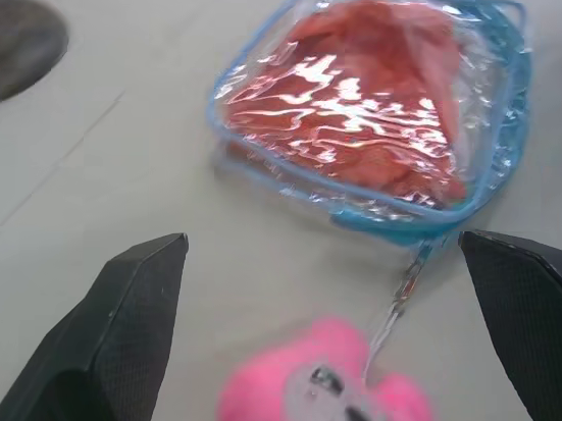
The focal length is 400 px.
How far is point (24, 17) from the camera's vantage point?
424 mm

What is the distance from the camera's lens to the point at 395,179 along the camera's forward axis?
9.77 inches

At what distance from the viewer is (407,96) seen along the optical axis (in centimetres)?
28.9

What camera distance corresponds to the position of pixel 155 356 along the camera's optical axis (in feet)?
0.250

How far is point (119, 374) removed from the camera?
6.2 centimetres

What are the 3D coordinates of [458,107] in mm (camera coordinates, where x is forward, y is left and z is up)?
(283, -125, 73)

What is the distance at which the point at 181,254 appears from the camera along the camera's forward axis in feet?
0.317

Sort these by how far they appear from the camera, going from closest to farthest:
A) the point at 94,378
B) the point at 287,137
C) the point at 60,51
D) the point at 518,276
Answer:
1. the point at 94,378
2. the point at 518,276
3. the point at 287,137
4. the point at 60,51

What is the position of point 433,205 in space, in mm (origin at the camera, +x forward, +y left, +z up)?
(240, -91, 3)

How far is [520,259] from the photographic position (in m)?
0.077

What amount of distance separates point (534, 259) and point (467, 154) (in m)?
0.210

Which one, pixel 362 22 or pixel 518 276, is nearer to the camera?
pixel 518 276

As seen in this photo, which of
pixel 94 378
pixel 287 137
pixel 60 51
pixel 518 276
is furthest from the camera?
pixel 60 51

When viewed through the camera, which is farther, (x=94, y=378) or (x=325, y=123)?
(x=325, y=123)

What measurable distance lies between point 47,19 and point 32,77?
94mm

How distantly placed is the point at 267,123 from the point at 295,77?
0.049m

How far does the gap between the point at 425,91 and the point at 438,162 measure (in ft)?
0.213

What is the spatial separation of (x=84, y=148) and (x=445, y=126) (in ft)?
0.909

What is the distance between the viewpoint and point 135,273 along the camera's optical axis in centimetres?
7.0

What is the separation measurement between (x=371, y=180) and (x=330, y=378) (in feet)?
0.421

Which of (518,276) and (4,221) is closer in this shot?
(518,276)

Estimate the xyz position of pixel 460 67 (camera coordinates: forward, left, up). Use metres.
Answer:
(0.300, -0.134, 0.107)

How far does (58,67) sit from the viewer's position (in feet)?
1.271
